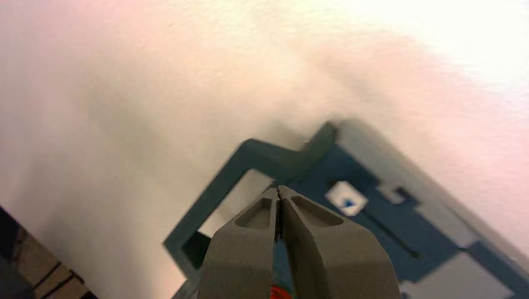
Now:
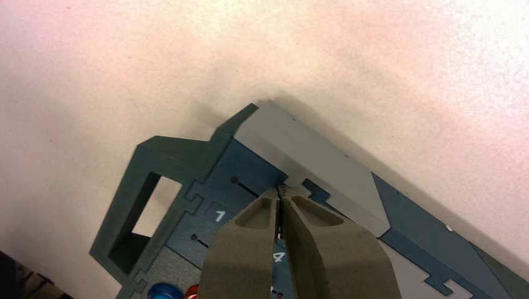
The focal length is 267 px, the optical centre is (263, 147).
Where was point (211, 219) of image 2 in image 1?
hidden
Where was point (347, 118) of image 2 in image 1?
[412, 143]
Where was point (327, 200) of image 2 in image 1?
[417, 208]
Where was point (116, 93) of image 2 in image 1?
[196, 101]
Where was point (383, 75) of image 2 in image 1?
[450, 108]
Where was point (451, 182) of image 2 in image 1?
[508, 213]
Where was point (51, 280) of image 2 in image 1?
[82, 279]
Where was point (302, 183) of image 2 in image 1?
[397, 190]
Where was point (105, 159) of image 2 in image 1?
[170, 161]
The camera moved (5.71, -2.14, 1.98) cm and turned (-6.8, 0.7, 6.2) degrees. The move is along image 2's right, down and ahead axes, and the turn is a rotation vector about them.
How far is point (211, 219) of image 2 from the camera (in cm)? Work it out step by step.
In image 1: hidden, so can't triangulate
Estimated depth ≈ 16.3 cm
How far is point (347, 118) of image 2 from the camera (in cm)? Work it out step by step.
In image 1: (412, 143)
Lens distortion: small
With the camera's turn undone = (412, 143) rotated by (6.8, -0.7, -6.2) degrees = (407, 95)
Parallax in x = 407 − 347 = 60 px
Pixels from centre = 407 − 263 = 144 px
Depth = (focal length × move right − pixels from centre × move ahead) / parallax = (267 × 5.71 − 144 × 1.98) / 60 = (1524.57 − 285.12) / 60 = 1239.45 / 60 = 20.7 cm
